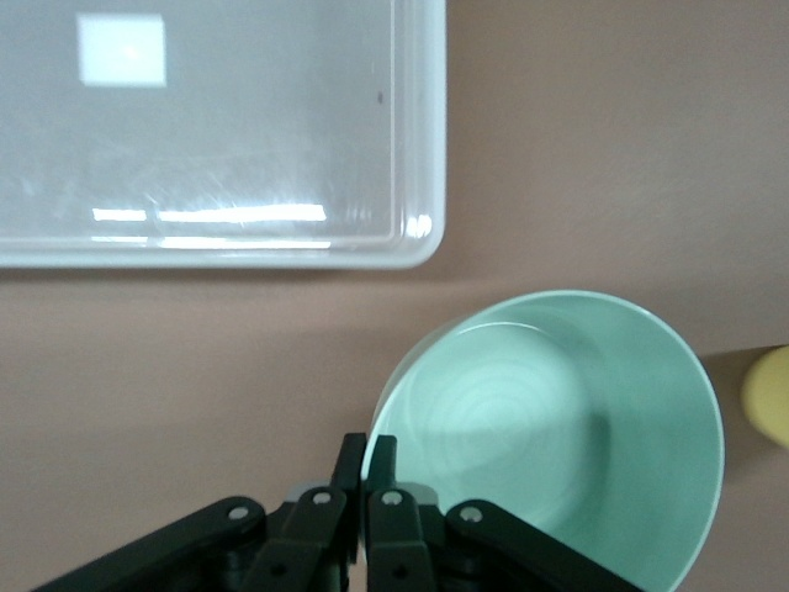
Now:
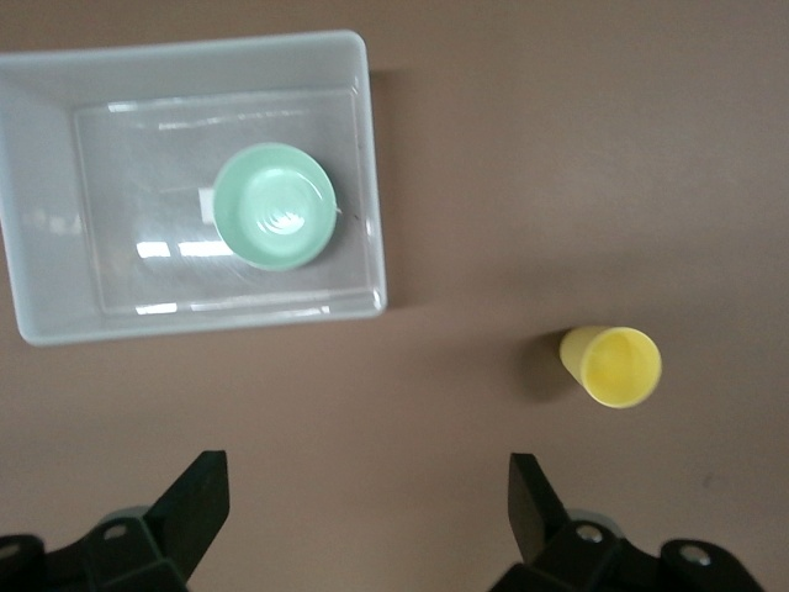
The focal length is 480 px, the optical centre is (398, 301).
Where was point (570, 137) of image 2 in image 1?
out of view
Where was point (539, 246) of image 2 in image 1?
[718, 186]
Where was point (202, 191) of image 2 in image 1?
[90, 23]
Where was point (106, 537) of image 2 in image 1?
on the gripper
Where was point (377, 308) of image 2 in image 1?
[422, 252]
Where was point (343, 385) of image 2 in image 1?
[328, 419]
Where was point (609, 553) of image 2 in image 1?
on the gripper
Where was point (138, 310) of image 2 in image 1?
out of view
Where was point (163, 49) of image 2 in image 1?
out of view
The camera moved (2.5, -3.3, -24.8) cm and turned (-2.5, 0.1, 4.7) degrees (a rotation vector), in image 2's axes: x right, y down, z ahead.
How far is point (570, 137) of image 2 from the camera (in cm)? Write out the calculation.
In image 1: out of view, so can't triangulate
Estimated depth ≈ 50.6 cm
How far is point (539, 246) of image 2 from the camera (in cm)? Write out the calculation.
In image 1: (718, 186)
Lens distortion: small
With the camera's turn undone = (718, 186) rotated by (2.5, -0.1, -4.7) degrees = (709, 138)
Parallax in x = 709 − 539 = 170 px
Pixels from centre = 709 − 398 = 311 px
Depth = (focal length × move right − pixels from centre × move ahead) / parallax = (480 × 2.5 − 311 × (-24.8)) / 170 = (1200 − (-7712.8)) / 170 = 8912.8 / 170 = 52.4 cm
